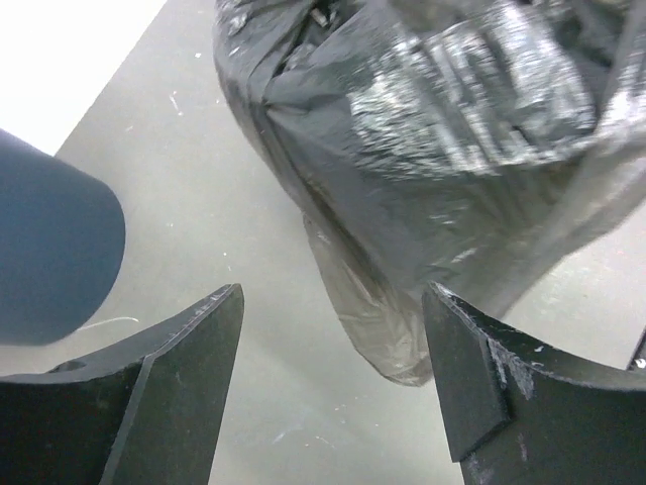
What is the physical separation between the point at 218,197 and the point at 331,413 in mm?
267

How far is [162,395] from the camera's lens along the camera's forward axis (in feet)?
0.27

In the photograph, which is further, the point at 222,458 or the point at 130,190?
the point at 130,190

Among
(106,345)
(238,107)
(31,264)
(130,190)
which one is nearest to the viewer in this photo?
(238,107)

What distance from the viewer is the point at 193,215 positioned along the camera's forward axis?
46.3cm

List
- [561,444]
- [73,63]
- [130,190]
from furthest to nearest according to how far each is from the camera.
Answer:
[73,63] → [130,190] → [561,444]

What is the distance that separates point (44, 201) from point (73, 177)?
0.233 ft

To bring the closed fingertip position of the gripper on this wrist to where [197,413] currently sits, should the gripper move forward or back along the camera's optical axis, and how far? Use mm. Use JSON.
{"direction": "back", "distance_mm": 47}

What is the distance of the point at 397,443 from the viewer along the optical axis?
0.34 metres

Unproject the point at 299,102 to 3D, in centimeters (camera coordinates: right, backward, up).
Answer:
(-1.2, -16.1, 5.7)

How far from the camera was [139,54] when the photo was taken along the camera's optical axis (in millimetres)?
565

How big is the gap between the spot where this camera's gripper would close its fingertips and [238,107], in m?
0.10

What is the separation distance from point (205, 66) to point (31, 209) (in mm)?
283

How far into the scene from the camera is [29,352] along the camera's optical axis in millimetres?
467

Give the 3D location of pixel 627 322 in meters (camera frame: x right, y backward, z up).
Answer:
(0.249, -0.324, -0.066)

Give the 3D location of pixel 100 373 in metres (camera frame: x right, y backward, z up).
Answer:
(-0.040, -0.069, -0.023)

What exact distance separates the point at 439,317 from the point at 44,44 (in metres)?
0.63

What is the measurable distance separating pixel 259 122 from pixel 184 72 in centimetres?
43.5

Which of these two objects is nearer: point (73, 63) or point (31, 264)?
point (31, 264)

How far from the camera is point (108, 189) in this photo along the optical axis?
50.1 cm

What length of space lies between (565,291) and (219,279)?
33.8cm

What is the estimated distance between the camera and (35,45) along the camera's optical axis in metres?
0.51

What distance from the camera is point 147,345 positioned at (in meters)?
0.09

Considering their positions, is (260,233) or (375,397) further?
(260,233)

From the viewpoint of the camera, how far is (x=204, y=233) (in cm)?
45.1

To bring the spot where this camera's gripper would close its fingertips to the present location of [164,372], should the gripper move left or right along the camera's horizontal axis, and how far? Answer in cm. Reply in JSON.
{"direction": "left", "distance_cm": 3.6}

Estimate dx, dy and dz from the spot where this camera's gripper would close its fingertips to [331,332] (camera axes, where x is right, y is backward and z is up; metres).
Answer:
(0.002, -0.234, -0.068)
